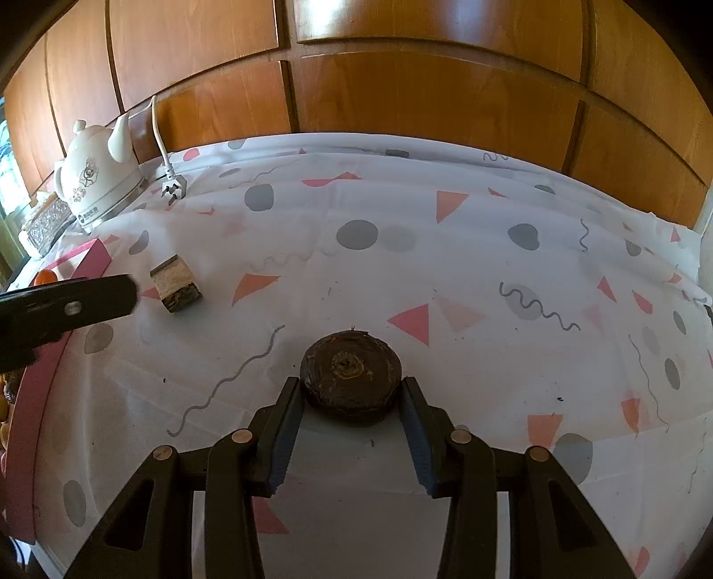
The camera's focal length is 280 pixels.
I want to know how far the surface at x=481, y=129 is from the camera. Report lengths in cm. 25.8 cm.
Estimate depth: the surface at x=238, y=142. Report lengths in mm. 303 mm.
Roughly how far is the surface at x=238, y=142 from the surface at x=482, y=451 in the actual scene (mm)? 411 mm.
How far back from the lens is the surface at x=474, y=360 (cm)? 13.1 cm.
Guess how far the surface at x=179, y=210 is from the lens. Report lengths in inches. 8.9 in.
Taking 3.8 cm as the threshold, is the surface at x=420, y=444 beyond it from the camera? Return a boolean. True
